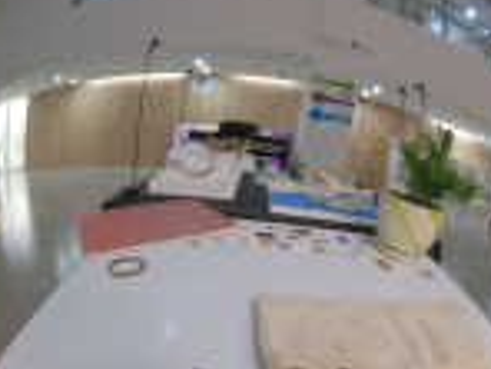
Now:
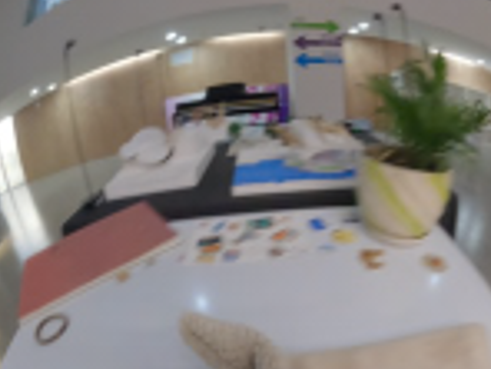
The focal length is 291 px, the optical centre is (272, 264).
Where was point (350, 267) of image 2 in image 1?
[370, 267]
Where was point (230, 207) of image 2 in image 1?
[270, 218]
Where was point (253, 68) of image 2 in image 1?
[265, 112]
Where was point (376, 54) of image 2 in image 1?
[382, 120]
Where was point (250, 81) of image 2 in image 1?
[261, 124]
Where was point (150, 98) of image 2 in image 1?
[163, 118]
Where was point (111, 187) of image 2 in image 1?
[154, 183]
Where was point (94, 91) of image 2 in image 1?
[111, 97]
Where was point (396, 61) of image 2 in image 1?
[398, 129]
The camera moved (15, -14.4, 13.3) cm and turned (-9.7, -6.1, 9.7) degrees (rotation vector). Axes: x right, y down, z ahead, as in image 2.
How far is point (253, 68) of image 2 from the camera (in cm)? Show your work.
Same point in image 1: (265, 112)
Lens distortion: too large to triangulate
Depth ≈ 442.4 cm
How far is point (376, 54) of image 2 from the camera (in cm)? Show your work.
Same point in image 1: (382, 120)
Lens distortion: too large to triangulate
Depth ≈ 410.4 cm
